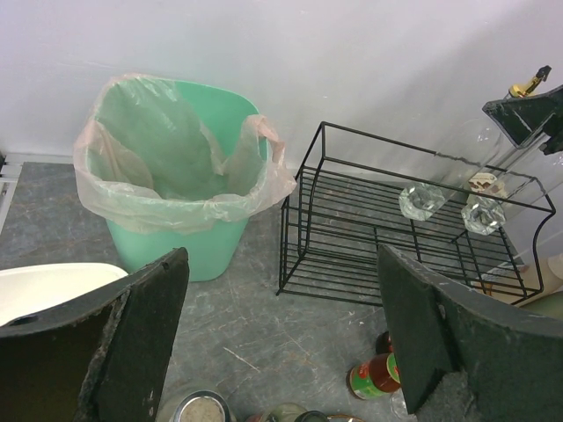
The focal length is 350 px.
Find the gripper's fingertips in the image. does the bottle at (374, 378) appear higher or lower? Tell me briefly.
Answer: In the image, the bottle at (374, 378) appears lower than the gripper's fingertips.
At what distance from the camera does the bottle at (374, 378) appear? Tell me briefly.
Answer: 501mm or so.
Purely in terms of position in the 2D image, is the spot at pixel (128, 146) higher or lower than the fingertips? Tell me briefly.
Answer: The spot at pixel (128, 146) is higher in the 2D image.
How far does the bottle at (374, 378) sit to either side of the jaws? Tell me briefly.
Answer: Just about 130mm right.
